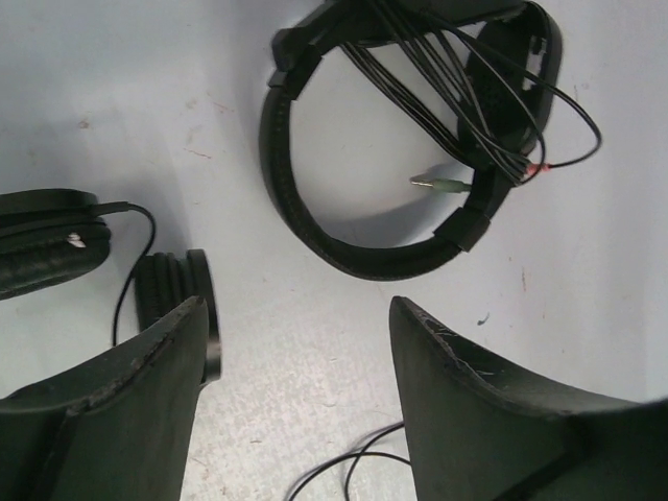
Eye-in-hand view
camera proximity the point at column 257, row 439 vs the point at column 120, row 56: the point at column 120, row 56
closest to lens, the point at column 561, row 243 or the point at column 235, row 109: the point at column 235, row 109
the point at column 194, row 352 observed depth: 12 centimetres
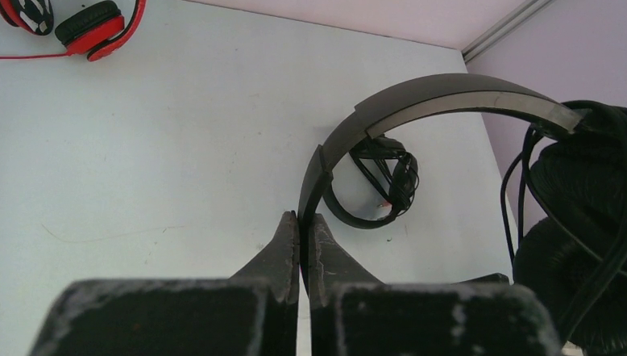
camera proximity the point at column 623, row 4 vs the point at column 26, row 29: the point at column 26, row 29
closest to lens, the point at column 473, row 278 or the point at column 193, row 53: the point at column 193, row 53
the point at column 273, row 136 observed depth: 59 centimetres
